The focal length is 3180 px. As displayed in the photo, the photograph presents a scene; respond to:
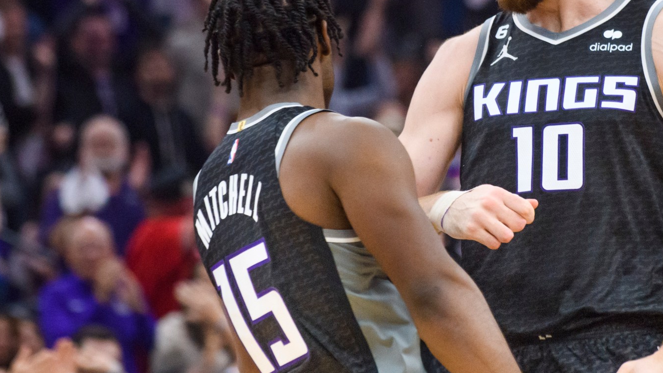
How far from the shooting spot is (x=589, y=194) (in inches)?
290

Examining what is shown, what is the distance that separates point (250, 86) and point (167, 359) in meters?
9.63

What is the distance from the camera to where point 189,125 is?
22376mm

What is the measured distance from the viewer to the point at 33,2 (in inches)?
959

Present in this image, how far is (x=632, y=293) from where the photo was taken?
23.8ft

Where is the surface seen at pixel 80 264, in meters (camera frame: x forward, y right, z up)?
(18.07, -1.42, -0.44)

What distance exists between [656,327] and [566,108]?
1.84 ft

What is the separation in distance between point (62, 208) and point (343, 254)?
13669 mm

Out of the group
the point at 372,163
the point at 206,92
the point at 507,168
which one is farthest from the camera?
the point at 206,92

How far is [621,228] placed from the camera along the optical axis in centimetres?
732

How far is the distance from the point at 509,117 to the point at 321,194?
120 cm

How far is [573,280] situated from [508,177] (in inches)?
13.1

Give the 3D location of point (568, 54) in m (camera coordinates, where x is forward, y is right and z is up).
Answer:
(7.62, 0.57, 0.32)

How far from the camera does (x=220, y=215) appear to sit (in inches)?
272

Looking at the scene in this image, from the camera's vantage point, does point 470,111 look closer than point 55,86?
Yes

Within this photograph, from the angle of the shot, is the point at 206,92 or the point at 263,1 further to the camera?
the point at 206,92

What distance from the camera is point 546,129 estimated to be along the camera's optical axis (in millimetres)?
7470

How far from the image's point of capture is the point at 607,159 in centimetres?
738

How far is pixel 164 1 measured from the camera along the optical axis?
82.5 feet

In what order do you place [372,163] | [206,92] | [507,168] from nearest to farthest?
[372,163] < [507,168] < [206,92]

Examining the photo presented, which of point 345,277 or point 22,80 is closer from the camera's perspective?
point 345,277

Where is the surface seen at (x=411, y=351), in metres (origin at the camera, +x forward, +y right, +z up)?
(6.62, 0.17, -0.34)

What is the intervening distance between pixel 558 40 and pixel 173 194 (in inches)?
468
